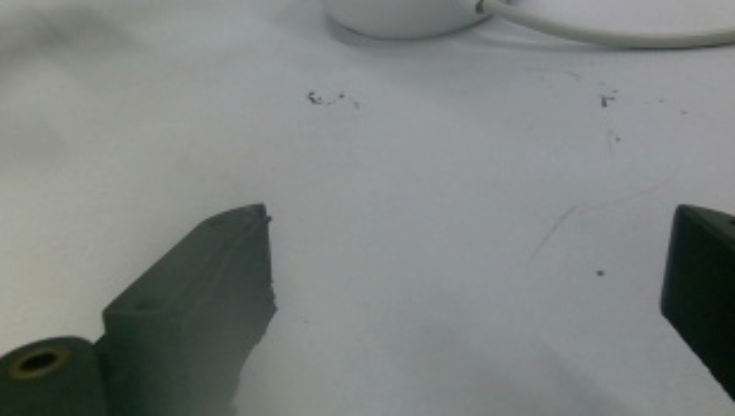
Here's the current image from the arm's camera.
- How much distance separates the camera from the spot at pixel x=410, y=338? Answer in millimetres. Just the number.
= 147
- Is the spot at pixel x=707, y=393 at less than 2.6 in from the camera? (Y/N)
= N
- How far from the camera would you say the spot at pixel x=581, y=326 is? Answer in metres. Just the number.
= 0.137
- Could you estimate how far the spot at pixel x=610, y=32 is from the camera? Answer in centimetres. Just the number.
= 22.3
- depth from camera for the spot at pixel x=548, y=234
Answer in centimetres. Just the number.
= 16.2
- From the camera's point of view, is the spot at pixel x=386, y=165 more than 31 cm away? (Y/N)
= N
